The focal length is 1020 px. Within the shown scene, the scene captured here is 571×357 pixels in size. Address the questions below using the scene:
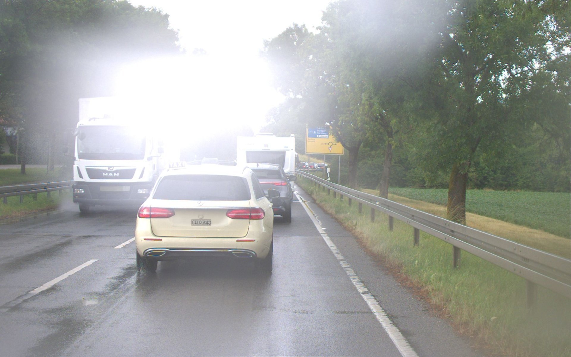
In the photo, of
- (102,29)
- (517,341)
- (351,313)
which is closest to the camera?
(517,341)

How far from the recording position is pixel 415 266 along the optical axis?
13.4 meters

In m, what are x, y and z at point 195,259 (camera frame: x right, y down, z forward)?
(-1.11, 1.06, 12.80)

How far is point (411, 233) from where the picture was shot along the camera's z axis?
19.7 meters

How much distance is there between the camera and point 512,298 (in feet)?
36.1

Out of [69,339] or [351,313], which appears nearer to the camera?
[69,339]

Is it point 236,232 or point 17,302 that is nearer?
point 17,302

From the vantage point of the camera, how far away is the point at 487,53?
2608 cm

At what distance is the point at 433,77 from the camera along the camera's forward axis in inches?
1061

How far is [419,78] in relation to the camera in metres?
30.7

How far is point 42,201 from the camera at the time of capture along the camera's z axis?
32.0 meters

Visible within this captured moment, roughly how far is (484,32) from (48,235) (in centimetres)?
1254

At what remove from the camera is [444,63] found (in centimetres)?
2680

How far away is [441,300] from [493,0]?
18.4 metres

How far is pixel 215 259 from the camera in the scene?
12763mm

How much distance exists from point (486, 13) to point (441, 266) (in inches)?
587

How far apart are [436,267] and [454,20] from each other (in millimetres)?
14504

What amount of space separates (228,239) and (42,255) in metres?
4.88

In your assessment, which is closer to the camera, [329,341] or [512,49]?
[329,341]

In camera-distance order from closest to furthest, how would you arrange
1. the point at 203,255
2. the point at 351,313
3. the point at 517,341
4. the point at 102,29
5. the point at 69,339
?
the point at 517,341
the point at 69,339
the point at 351,313
the point at 203,255
the point at 102,29

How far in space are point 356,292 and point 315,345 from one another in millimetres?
3430

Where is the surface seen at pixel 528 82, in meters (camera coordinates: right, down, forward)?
(6.35, -2.37, 26.41)

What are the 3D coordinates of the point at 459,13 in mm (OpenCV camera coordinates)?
(4624, -4217, 26838)
